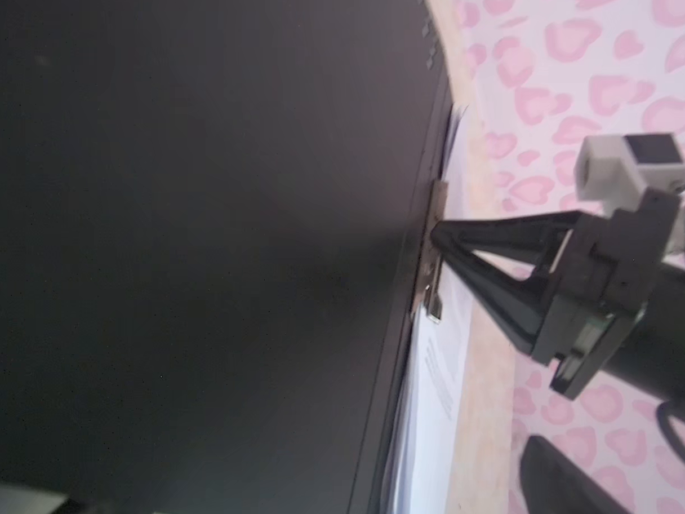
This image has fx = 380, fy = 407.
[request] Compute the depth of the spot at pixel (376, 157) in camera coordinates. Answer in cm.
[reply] 19.0 cm.
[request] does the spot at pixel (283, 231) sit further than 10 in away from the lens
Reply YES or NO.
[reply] NO.
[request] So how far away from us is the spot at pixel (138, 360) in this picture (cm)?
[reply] 8.6 cm.
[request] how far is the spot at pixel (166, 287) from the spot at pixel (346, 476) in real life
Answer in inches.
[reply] 5.0 in.
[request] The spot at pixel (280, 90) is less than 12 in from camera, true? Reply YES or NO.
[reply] YES.
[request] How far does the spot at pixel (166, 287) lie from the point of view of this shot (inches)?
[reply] 3.6 in.
